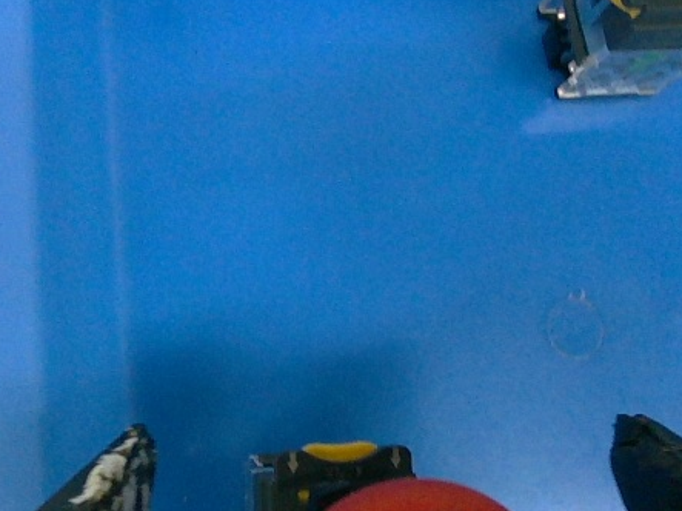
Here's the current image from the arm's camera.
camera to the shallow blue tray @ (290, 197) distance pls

152 millimetres.

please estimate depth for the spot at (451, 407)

145 millimetres.

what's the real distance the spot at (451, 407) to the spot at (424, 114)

76 millimetres.

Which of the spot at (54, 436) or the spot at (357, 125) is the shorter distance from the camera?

The spot at (54, 436).

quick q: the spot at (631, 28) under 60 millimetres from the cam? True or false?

False.

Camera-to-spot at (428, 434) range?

143 millimetres.

